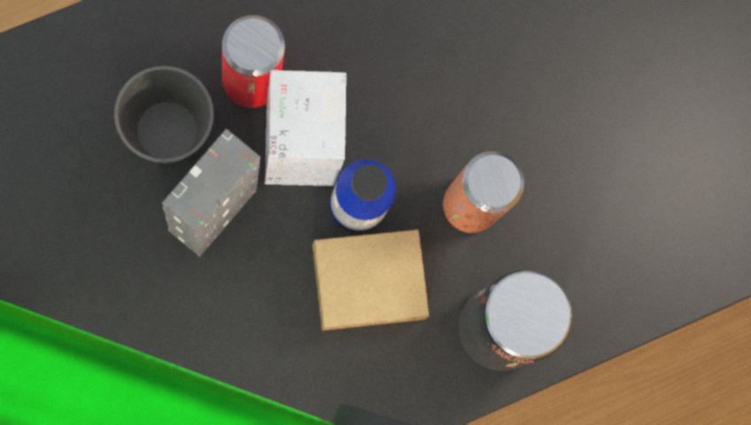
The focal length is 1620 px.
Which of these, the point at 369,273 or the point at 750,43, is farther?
the point at 750,43

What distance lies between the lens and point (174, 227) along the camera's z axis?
4.630ft

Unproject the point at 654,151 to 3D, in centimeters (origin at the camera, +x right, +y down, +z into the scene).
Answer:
(26.4, -5.7, 153.0)

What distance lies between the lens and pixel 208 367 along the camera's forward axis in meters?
1.46

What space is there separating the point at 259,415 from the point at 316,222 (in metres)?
0.53

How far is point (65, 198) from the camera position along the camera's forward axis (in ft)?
4.83

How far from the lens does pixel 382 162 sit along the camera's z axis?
1505 millimetres

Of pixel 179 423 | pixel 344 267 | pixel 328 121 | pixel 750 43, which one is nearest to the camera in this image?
pixel 179 423

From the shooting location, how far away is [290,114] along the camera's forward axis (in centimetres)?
136.2

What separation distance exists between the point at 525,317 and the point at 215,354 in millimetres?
297

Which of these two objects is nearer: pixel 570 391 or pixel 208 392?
pixel 208 392

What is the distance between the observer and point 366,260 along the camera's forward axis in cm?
145.5

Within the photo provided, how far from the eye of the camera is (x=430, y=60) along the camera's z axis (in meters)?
1.52

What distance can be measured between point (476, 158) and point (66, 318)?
39.9 centimetres

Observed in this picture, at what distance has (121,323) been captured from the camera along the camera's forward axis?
1461 mm

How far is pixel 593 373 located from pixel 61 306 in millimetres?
1065

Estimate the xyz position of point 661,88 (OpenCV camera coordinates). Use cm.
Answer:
(27.3, -11.8, 154.0)
